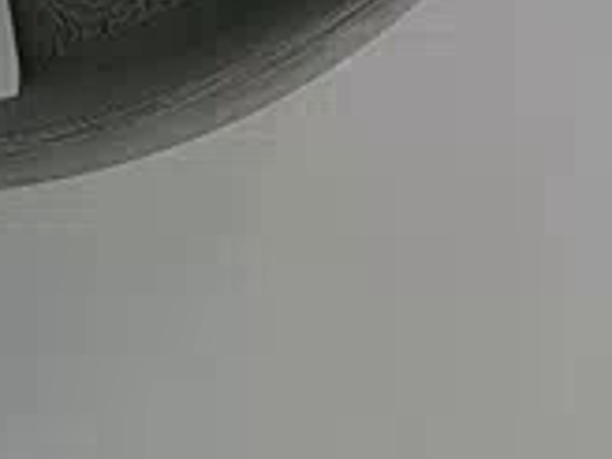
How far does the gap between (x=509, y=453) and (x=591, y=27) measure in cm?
13.7

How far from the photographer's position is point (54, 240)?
0.24 m

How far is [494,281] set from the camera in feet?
0.83

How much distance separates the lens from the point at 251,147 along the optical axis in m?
0.24

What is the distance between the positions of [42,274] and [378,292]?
10.0 cm

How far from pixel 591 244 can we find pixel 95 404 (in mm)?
160

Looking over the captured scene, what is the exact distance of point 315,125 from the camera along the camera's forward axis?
0.25 meters

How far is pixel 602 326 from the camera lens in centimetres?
25.8

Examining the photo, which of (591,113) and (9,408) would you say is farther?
(591,113)

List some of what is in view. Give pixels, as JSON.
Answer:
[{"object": "wheel", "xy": [136, 121]}]

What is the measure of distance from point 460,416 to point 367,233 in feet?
0.20

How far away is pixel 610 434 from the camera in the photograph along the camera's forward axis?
0.26m

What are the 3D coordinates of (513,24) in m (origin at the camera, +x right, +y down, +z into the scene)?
(0.066, -0.066, 0.255)

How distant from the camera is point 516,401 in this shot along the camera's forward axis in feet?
0.83

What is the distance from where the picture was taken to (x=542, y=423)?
0.838 feet

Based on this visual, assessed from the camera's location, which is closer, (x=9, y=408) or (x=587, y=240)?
(x=9, y=408)

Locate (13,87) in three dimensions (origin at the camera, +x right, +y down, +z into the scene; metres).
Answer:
(-0.087, -0.042, 0.234)
